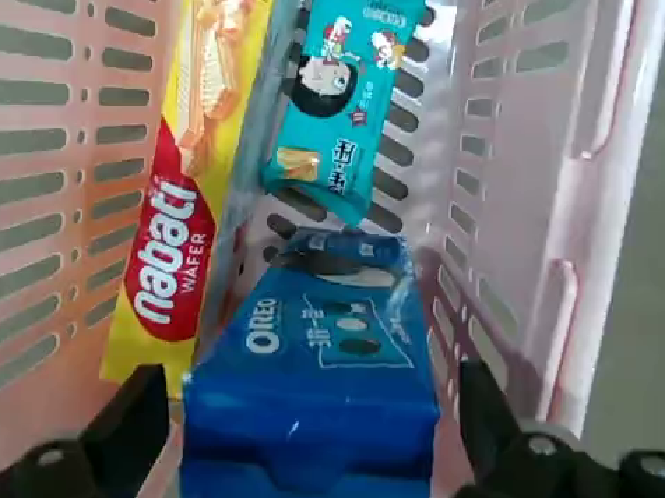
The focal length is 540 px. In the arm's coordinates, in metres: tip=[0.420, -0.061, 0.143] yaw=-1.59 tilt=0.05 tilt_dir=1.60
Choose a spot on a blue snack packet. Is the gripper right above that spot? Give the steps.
Blue snack packet: at (319, 382)
Going straight down, the gripper lands at: (317, 370)
Error right in the picture ≈ 0.003 m
Error up in the picture ≈ 0.010 m (measured parallel to the ground, though from here the point appears below the landing spot)
Picture right, in the arm's axes = (cos(yaw), sin(yaw)) = (cos(-1.59), sin(-1.59)) = (-0.019, -1.000)
Picture up, in the arm's axes = (-sin(yaw), cos(yaw)) = (1.000, -0.019)
Move = error right · picture right + error up · picture up = 0.003 · (-0.019, -1.000) + 0.010 · (1.000, -0.019) = (0.010, -0.003) m
Goal = tip + move = (0.420, -0.061) + (0.010, -0.003) = (0.430, -0.064) m
Length of the move = √(0.010² + (-0.003)²) = 0.010 m
Lined up (within 0.02 m)? 0.010 < 0.02, so yes
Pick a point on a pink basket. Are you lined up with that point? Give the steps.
Pink basket: at (598, 95)
Going straight down, the gripper lands at: (317, 370)
Error right in the picture ≈ 0.073 m
Error up in the picture ≈ 0.077 m
Picture right, in the arm's axes = (cos(yaw), sin(yaw)) = (cos(-1.59), sin(-1.59)) = (-0.019, -1.000)
Picture up, in the arm's axes = (-sin(yaw), cos(yaw)) = (1.000, -0.019)
Move = error right · picture right + error up · picture up = 0.073 · (-0.019, -1.000) + 0.077 · (1.000, -0.019) = (0.076, -0.074) m
Goal = tip + move = (0.420, -0.061) + (0.076, -0.074) = (0.496, -0.135) m
Length of the move = √(0.076² + (-0.074)²) = 0.106 m
Lined up (within 0.02 m)? 0.106 ≥ 0.02, so no
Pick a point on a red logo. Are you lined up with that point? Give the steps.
Red logo: at (172, 249)
Going straight down, the gripper lands at: (317, 370)
Error right in the picture ≈ -0.057 m
Error up in the picture ≈ 0.025 m
Picture right, in the arm's axes = (cos(yaw), sin(yaw)) = (cos(-1.59), sin(-1.59)) = (-0.019, -1.000)
Picture up, in the arm's axes = (-sin(yaw), cos(yaw)) = (1.000, -0.019)
Move = error right · picture right + error up · picture up = -0.057 · (-0.019, -1.000) + 0.025 · (1.000, -0.019) = (0.026, 0.057) m
Goal = tip + move = (0.420, -0.061) + (0.026, 0.057) = (0.446, -0.004) m
Length of the move = √(0.026² + 0.057²) = 0.063 m
Lined up (within 0.02 m)? 0.063 ≥ 0.02, so no
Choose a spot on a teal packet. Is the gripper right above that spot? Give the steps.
Teal packet: at (348, 80)
Going straight down, the gripper lands at: (317, 370)
Error right in the picture ≈ 0.004 m
Error up in the picture ≈ 0.089 m
Picture right, in the arm's axes = (cos(yaw), sin(yaw)) = (cos(-1.59), sin(-1.59)) = (-0.019, -1.000)
Picture up, in the arm's axes = (-sin(yaw), cos(yaw)) = (1.000, -0.019)
Move = error right · picture right + error up · picture up = 0.004 · (-0.019, -1.000) + 0.089 · (1.000, -0.019) = (0.089, -0.006) m
Goal = tip + move = (0.420, -0.061) + (0.089, -0.006) = (0.509, -0.067) m
Length of the move = √(0.089² + (-0.006)²) = 0.089 m
Lined up (within 0.02 m)? 0.089 ≥ 0.02, so no
